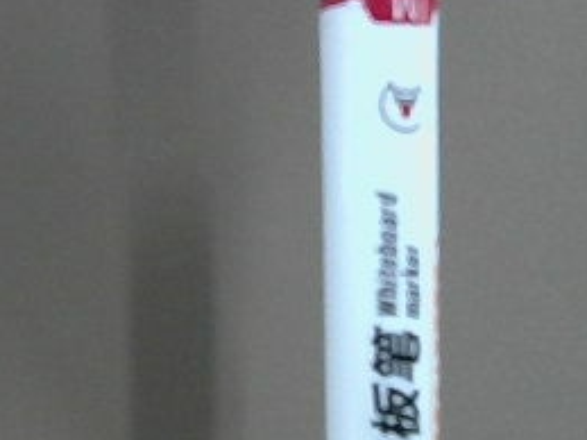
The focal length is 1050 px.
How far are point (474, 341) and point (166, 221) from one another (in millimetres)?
64

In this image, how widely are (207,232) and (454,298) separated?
0.049 metres

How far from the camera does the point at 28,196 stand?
199 millimetres

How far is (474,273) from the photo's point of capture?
20.4cm

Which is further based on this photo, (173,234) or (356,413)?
(173,234)

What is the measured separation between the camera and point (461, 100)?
0.203 metres

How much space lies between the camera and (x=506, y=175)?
204mm

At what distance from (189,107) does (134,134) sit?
0.012 metres

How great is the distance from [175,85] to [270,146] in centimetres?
2.1

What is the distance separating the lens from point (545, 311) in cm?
20.5

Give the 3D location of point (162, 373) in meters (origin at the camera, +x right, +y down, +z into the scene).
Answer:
(-0.025, 0.029, 0.201)

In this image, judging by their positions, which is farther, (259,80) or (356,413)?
(259,80)

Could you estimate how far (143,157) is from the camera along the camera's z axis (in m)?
0.200

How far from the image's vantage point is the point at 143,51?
0.656 feet

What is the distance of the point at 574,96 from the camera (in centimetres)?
20.4

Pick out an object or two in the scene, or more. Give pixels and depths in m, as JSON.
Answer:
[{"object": "red pen", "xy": [386, 368], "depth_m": 0.128}]

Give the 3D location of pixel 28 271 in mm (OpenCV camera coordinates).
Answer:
(-50, 10, 199)
